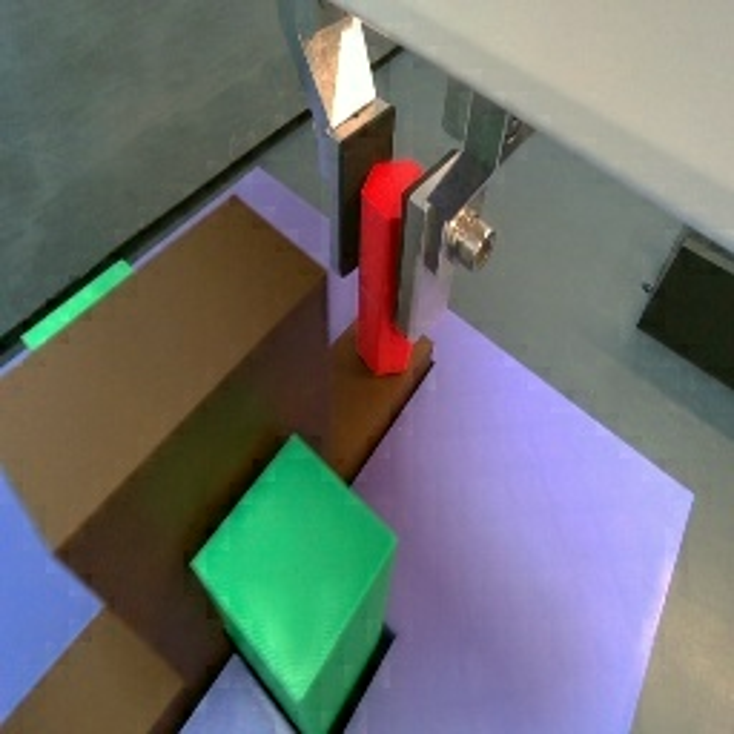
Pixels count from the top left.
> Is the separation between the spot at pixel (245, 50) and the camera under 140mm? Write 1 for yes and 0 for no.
0
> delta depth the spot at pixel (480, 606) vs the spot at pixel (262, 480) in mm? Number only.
45
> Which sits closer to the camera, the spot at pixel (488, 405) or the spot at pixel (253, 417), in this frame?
spot at pixel (253, 417)
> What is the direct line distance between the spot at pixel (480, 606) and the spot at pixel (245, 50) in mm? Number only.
326
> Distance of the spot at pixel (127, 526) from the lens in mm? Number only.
72
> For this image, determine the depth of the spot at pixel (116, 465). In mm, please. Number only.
69
